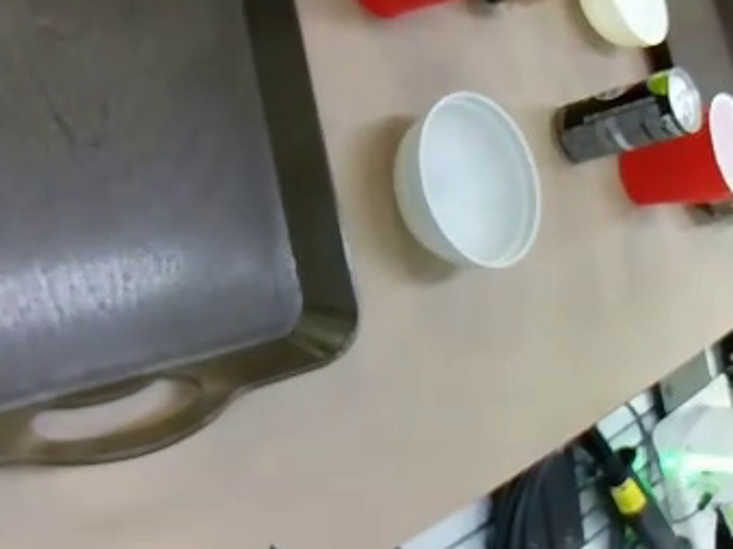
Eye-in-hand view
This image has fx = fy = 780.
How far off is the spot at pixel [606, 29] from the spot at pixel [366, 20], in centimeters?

30.7 centimeters.

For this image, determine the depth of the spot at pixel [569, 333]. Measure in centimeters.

60.9 centimeters.

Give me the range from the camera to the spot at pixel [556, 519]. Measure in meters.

0.768 meters.

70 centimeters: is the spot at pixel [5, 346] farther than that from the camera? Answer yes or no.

No.

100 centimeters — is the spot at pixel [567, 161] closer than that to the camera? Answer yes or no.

Yes.

